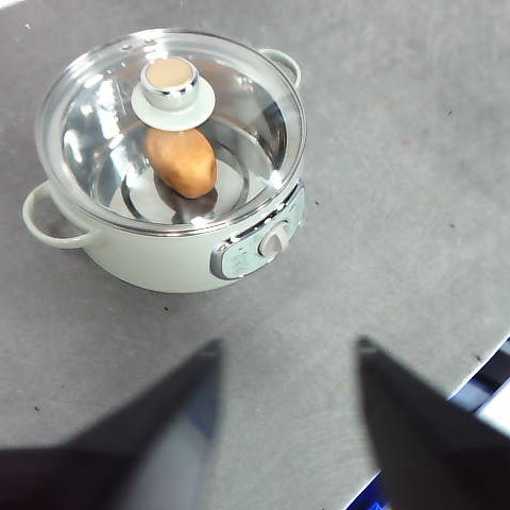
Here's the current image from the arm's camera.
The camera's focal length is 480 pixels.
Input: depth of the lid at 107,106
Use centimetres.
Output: 46
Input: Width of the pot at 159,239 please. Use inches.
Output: 9
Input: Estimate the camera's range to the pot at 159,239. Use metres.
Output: 0.39
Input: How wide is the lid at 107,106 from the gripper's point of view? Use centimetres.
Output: 23
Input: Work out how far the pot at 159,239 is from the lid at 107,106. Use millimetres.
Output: 162
